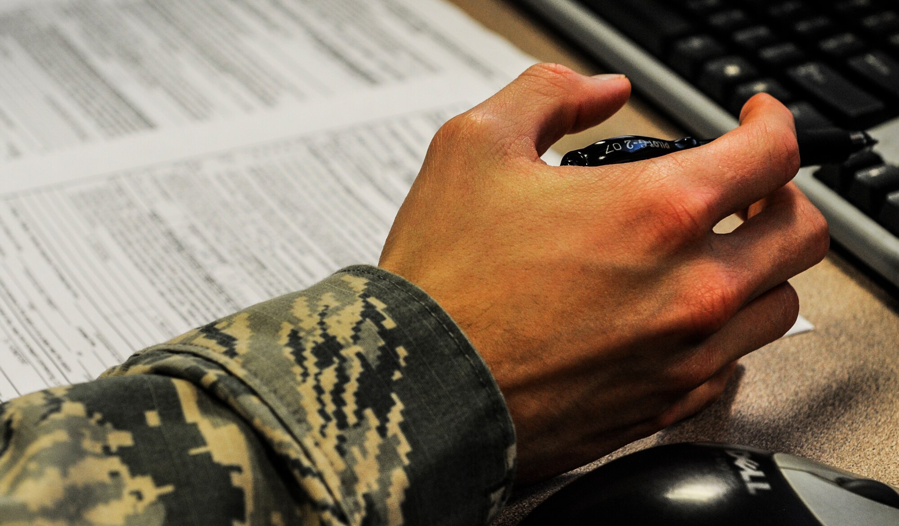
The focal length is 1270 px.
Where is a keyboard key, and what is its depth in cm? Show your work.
Pixel: (837, 94)
Endpoints: (794, 66), (875, 119)
Apparent size = √((875 - 794)² + (119 - 66)²) = 97 px
Real size ≈ 3.4 cm
Distance from the camera = focal length · real size / apparent size = 1270 · 3.4 / 97 = 44.5 cm
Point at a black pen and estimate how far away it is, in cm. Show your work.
Pixel: (659, 146)
Endpoints: (562, 157), (874, 141)
Apparent size = √((874 - 562)² + (157 - 141)²) = 312 px
Real size ≈ 8.8 cm
Distance from the camera = focal length · real size / apparent size = 1270 · 8.8 / 312 = 35.8 cm
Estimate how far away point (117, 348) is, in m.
0.372
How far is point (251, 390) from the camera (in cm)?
28.0
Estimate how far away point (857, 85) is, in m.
0.445
